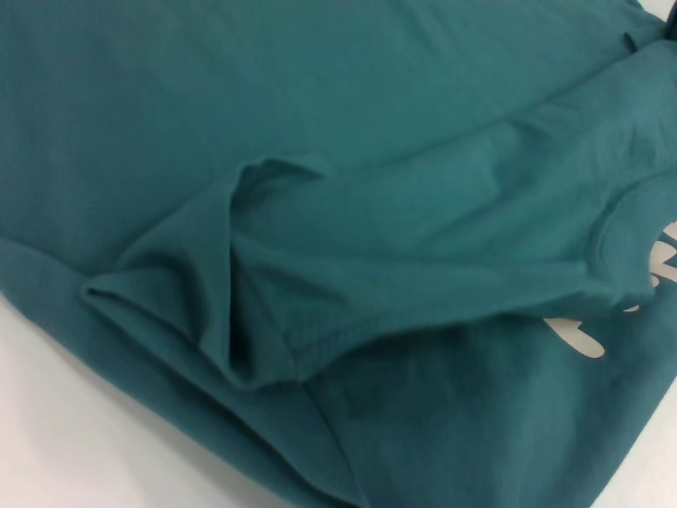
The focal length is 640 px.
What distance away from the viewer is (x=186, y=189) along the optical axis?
262 mm

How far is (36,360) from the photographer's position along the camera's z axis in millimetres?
212

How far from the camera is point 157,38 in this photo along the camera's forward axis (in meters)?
0.30

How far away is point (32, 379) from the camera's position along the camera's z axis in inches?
8.20

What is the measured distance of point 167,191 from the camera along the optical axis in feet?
0.85

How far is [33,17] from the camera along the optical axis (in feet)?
0.91

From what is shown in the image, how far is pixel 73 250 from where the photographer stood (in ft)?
0.78
